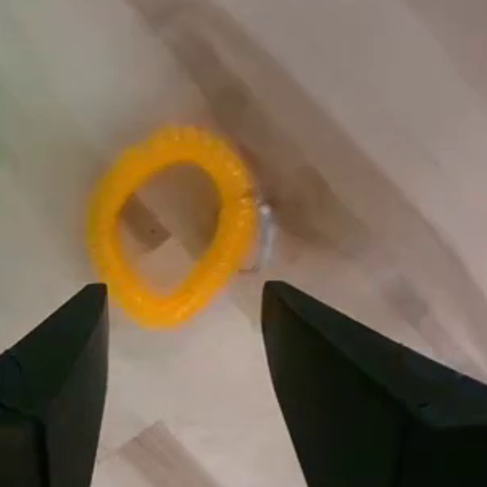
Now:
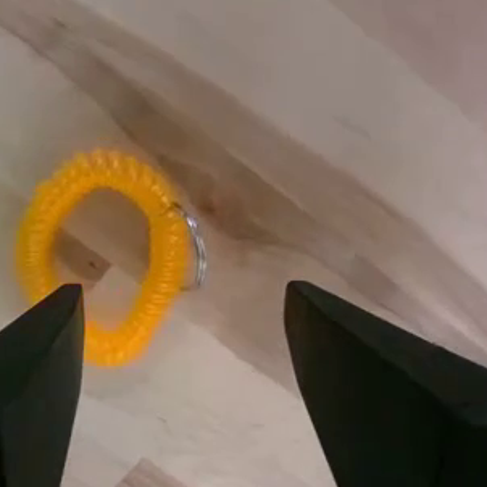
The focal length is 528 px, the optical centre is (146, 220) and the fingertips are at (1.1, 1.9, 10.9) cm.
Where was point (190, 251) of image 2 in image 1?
[255, 237]
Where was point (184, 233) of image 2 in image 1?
[253, 219]
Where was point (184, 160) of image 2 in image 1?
[263, 154]
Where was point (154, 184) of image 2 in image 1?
[236, 170]
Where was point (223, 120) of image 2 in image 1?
[307, 124]
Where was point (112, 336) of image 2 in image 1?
[163, 301]
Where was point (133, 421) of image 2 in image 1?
[160, 385]
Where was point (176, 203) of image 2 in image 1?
[251, 191]
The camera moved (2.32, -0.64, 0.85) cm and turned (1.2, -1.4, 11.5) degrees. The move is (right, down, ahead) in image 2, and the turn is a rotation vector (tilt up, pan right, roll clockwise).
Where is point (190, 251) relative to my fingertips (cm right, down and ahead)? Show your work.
Same point in image 1: (255, 237)
Lens distortion: small
Corrected for the turn = (255, 237) rotated by (-1.2, 1.4, -11.5) degrees = (271, 225)
Parallax in x = 271 - 190 = 81 px
Pixels from centre = 271 - 146 = 125 px
Depth = (focal length * move right - pixels from centre * move ahead) / parallax = (528 * 2.32 - 125 * 0.85) / 81 = (1224.96 - 106.25) / 81 = 1118.71 / 81 = 13.8 cm
Right of the camera = (x - centre x) * depth / focal length = (190 - 146) * 13.8 / 528 = 1.2 cm
Down from the camera = (y - centre y) * depth / focal length = (251 - 220) * 13.8 / 528 = 0.8 cm
From the fingertips = (right, down, depth) - fingertips = (1.2, 0.8, 13.8) - (1.1, 1.9, 10.9) = (0.1, -1.1, 2.9) cm
Between the fingers? no
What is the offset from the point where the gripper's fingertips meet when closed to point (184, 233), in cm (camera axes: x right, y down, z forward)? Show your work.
Same point in image 1: (253, 219)
Lens distortion: small
Corrected for the turn = (253, 219) rotated by (-1.2, 1.4, -11.5) degrees = (265, 207)
Parallax in x = 265 - 184 = 81 px
Pixels from centre = 265 - 146 = 119 px
Depth = (focal length * move right - pixels from centre * move ahead) / parallax = (528 * 2.32 - 119 * 0.85) / 81 = (1224.96 - 101.15) / 81 = 1123.81 / 81 = 13.9 cm
Right of the camera = (x - centre x) * depth / focal length = (184 - 146) * 13.9 / 528 = 1.0 cm
Down from the camera = (y - centre y) * depth / focal length = (233 - 220) * 13.9 / 528 = 0.3 cm
From the fingertips = (right, down, depth) - fingertips = (1.0, 0.3, 13.9) - (1.1, 1.9, 10.9) = (-0.1, -1.6, 3.0) cm
Between the fingers? no
